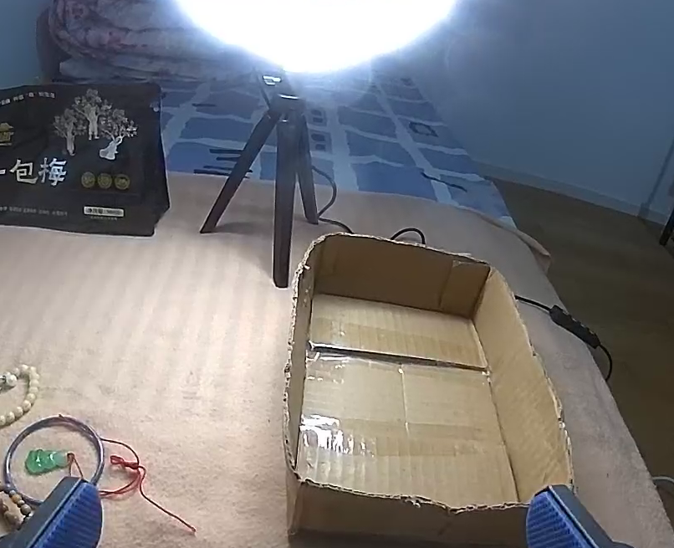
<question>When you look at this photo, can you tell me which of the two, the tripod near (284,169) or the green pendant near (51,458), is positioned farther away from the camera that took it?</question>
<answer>The tripod lies farther out.</answer>
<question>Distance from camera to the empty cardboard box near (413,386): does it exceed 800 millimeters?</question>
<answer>No.</answer>
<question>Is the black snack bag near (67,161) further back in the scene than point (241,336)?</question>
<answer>Yes.</answer>
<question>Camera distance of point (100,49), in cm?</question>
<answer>Point (100,49) sits about 106.5 centimeters away.</answer>
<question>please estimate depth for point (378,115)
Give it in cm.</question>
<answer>Maybe 113.7 centimeters.</answer>
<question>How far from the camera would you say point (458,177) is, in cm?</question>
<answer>Somewhere near 86.6 centimeters.</answer>
